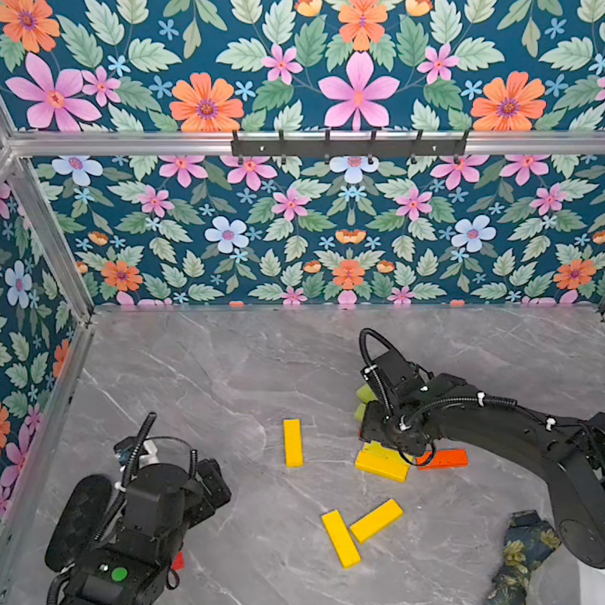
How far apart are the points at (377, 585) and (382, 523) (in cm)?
9.8
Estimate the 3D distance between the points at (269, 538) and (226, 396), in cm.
30.3
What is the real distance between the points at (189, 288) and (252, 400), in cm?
31.7
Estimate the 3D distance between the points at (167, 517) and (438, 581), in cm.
46.3
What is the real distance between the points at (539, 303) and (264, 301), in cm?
63.3
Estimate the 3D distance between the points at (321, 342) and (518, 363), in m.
0.41
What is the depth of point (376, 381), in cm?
77.7
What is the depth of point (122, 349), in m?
1.16
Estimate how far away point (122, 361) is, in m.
1.14
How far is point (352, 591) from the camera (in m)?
0.85
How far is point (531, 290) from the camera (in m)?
1.24
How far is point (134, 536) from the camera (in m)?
0.60
